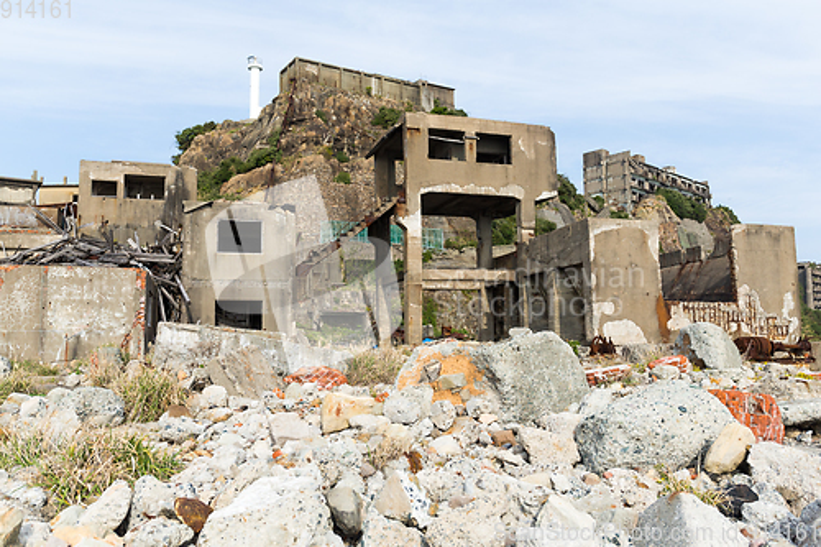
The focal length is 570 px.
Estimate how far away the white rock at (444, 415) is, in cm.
636.9
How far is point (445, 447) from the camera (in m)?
5.609
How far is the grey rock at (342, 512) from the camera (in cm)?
402.0
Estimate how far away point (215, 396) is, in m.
7.305
